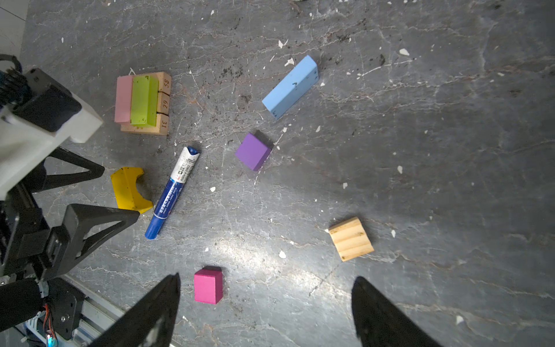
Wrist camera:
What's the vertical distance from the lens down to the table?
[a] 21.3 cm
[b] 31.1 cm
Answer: a
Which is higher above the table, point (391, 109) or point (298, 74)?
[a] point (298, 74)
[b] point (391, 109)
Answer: a
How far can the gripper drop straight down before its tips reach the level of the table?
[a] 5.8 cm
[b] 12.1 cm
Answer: b
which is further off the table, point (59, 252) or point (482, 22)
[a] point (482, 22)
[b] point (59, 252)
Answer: b
